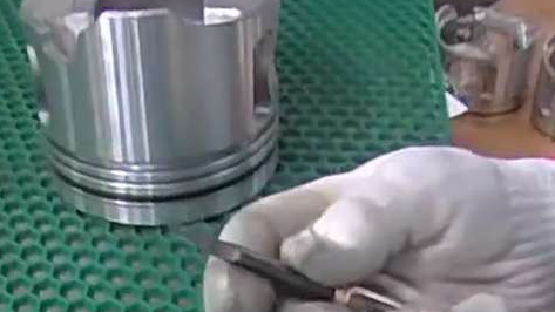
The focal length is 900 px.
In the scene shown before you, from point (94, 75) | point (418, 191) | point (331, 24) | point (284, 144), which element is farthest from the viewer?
point (331, 24)

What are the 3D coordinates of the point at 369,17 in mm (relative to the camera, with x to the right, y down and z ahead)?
(57, -87, 583)

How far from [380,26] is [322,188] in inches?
11.13

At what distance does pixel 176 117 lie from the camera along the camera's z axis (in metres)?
0.38

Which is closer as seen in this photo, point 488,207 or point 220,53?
point 488,207

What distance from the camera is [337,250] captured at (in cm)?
27.5

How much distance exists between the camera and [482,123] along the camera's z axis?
105.3 cm

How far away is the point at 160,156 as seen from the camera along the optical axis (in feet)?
1.25

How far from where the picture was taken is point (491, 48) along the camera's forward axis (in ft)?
3.54

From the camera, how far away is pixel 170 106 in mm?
375

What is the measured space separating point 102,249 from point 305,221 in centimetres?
12.4

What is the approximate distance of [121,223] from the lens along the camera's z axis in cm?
39.6

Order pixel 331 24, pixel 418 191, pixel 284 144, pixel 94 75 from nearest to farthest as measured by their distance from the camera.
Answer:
pixel 418 191, pixel 94 75, pixel 284 144, pixel 331 24

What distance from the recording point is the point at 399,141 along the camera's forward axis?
18.54 inches

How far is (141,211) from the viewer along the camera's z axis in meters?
0.39

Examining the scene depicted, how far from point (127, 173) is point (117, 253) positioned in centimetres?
3.6

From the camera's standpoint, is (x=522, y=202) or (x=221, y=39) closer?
(x=522, y=202)

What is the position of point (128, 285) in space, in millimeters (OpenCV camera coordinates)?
(-62, 54, 368)

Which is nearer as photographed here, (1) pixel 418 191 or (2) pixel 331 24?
(1) pixel 418 191

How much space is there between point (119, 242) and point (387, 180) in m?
0.15

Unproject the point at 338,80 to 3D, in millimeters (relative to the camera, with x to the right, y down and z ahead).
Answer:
(33, -42, 512)

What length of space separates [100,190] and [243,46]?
0.09 meters

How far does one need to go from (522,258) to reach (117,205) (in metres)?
0.17
